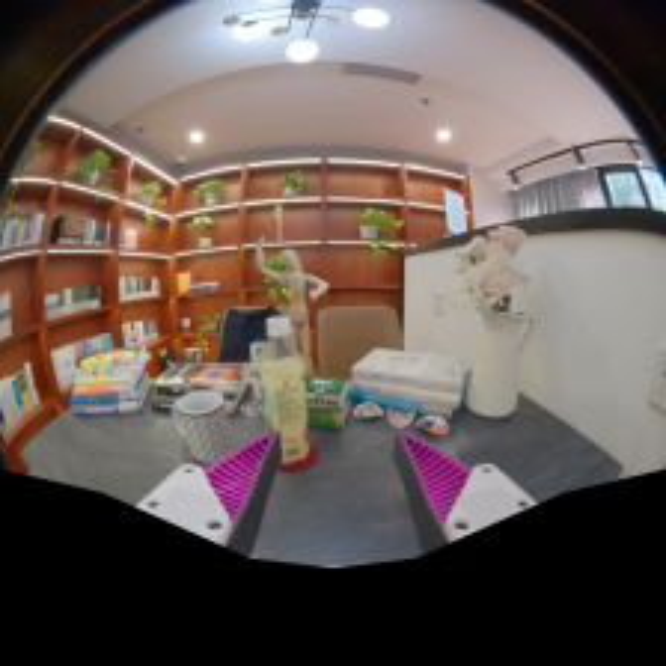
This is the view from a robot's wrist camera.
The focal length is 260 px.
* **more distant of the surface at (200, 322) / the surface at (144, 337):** the surface at (200, 322)
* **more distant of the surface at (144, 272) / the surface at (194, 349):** the surface at (194, 349)
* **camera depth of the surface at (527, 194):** 1.86 m
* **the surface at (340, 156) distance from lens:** 2.08 m
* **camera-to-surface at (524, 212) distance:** 2.01 m
